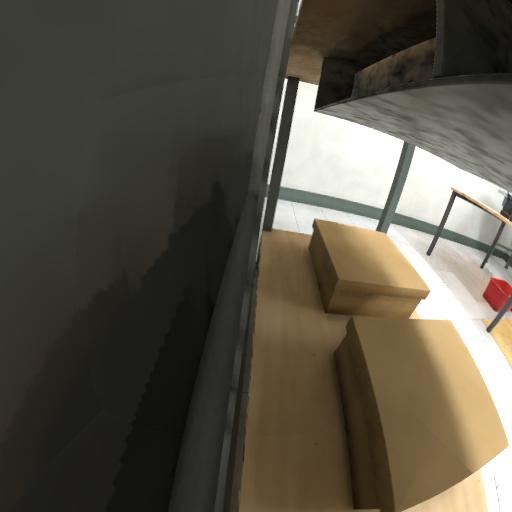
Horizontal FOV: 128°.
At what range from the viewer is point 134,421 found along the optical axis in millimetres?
179

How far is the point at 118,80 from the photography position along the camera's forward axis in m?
0.096

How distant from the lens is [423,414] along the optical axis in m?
0.227

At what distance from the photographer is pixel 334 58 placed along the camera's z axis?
362mm

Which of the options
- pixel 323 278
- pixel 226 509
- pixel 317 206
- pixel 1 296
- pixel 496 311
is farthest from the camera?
pixel 317 206

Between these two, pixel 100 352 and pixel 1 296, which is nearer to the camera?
pixel 1 296

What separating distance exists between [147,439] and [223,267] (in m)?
0.754

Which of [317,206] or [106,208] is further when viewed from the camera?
[317,206]

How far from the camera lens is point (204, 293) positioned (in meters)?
0.567

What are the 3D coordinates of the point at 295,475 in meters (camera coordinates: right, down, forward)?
(0.063, 0.352, 0.243)

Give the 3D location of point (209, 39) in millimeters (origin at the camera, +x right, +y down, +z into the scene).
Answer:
(-63, -291, 206)

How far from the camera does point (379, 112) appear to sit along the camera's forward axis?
9.35 inches

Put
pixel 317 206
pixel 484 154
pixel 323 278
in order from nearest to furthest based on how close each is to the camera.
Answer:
pixel 484 154 < pixel 323 278 < pixel 317 206

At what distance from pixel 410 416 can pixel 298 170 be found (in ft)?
6.196

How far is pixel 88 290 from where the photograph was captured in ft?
0.388

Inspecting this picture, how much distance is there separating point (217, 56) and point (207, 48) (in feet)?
0.201

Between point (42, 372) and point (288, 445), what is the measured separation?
378 mm

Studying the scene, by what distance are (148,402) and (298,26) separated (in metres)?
0.611

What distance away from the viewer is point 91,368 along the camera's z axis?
0.118m

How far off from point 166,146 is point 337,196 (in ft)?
6.473

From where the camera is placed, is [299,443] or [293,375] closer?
[299,443]

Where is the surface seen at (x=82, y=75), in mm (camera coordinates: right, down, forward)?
(-89, -92, 66)

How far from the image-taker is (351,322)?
405 millimetres
